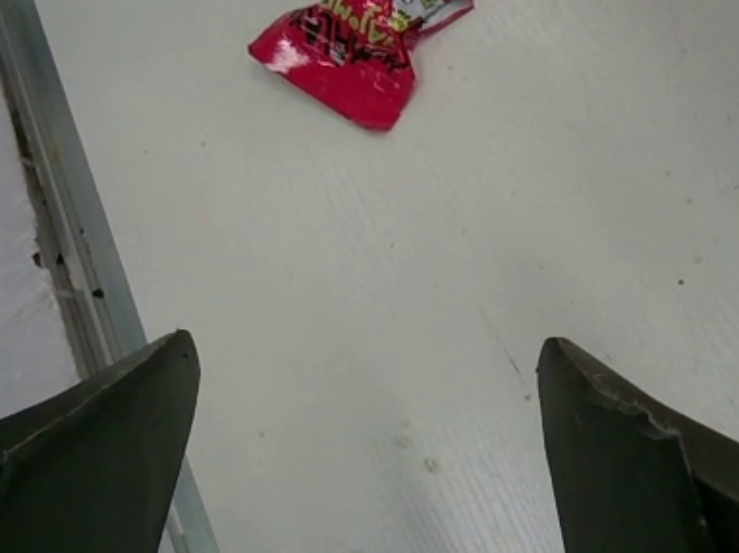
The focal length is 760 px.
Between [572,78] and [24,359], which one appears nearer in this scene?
[572,78]

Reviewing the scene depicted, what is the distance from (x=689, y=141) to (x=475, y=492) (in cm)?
16.2

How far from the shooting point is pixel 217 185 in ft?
1.27

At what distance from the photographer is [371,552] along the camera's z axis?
0.31 m

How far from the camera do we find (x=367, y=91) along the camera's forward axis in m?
0.35

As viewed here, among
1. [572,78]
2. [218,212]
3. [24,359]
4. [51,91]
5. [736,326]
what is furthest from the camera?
[51,91]

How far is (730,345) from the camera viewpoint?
268 millimetres

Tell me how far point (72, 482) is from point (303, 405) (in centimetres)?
24.4

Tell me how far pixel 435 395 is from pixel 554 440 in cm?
17.7

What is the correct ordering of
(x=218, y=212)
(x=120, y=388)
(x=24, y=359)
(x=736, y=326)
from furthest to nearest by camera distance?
(x=24, y=359), (x=218, y=212), (x=736, y=326), (x=120, y=388)

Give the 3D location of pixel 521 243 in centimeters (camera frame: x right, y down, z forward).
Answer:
(6.3, -1.4, 31.1)

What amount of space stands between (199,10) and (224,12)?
0.02m

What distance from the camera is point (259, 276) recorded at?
36.2cm

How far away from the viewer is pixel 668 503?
0.261 ft

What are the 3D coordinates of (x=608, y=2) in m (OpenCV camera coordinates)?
(0.103, -0.118, 0.319)

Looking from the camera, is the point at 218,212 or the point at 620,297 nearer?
the point at 620,297

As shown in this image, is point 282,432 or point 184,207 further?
point 184,207

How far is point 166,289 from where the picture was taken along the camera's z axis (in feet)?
1.26

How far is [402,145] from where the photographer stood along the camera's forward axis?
346 millimetres

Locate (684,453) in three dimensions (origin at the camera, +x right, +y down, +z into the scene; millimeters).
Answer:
(37, 21, 86)

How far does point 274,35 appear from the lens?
36.9cm

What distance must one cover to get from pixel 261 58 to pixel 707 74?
0.20m
